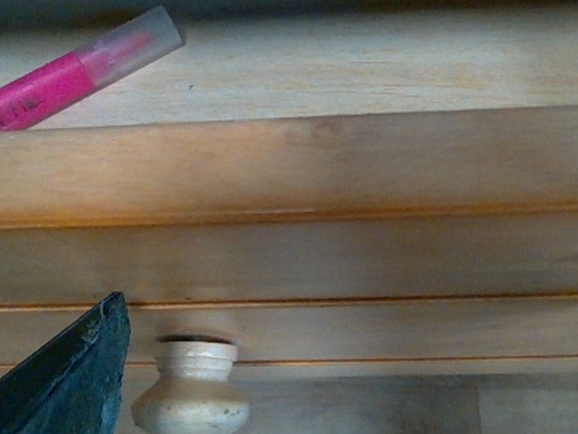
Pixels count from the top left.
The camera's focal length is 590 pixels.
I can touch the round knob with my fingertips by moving 3 cm to the left, 2 cm down and 0 cm back.
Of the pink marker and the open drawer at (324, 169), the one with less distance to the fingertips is the open drawer.
